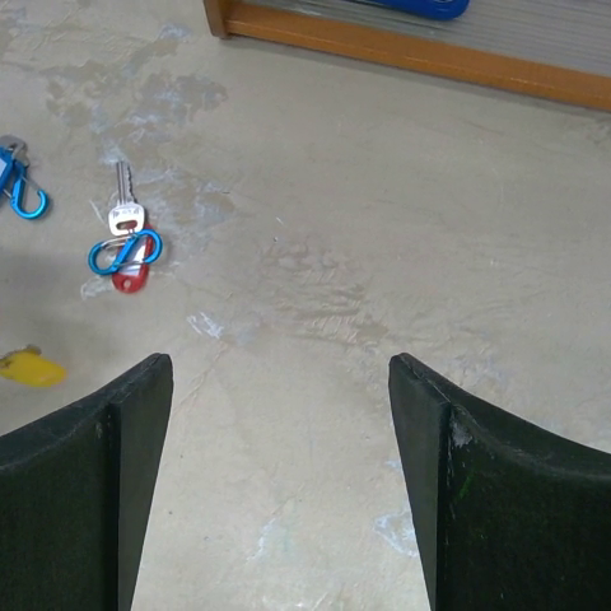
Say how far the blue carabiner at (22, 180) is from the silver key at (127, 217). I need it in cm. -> 7.8
